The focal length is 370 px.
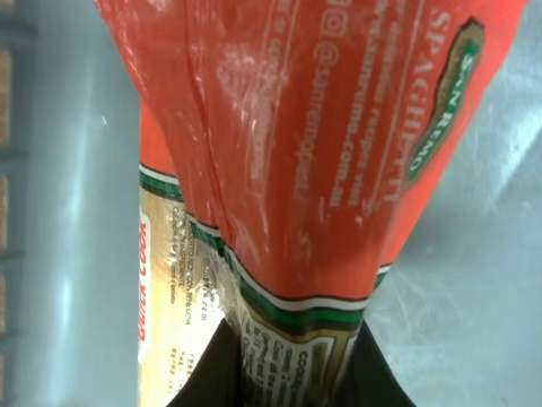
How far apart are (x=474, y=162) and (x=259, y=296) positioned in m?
0.073

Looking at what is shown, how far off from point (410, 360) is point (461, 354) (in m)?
0.016

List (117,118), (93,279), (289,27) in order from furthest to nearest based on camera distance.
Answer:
(93,279), (117,118), (289,27)

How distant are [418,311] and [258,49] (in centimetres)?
9.7

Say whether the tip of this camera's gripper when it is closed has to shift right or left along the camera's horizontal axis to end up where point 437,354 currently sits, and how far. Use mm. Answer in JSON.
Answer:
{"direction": "right", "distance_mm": 52}

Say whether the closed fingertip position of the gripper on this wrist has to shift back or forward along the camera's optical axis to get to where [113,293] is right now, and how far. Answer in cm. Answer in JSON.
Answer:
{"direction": "forward", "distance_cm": 5.0}

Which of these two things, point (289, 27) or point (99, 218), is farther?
point (99, 218)

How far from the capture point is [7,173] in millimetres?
115

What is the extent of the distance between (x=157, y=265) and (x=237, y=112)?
4.3 cm

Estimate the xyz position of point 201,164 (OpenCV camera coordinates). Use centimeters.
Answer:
(-1.2, -0.7, 6.6)

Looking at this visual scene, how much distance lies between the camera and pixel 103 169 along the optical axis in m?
0.127

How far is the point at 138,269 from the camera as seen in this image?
5.43 inches

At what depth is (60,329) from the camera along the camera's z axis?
0.154m

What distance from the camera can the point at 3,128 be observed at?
109 mm

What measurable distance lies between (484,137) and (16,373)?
0.623 feet

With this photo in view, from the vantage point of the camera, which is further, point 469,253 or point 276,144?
point 469,253

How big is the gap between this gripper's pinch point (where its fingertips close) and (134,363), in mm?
90

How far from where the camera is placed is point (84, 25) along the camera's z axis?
108mm

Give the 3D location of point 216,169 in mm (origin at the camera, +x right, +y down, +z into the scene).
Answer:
(-9, -6, 63)

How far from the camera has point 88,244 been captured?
0.457 ft

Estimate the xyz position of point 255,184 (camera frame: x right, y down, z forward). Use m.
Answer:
(-0.002, -0.003, 0.057)

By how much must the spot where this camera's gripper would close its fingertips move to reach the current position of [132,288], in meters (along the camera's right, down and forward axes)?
(-0.055, -0.001, 0.047)

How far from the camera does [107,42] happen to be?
0.110 meters

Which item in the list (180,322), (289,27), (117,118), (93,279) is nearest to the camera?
(289,27)

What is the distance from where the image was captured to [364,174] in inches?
2.15

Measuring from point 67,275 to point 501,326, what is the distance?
0.154 m
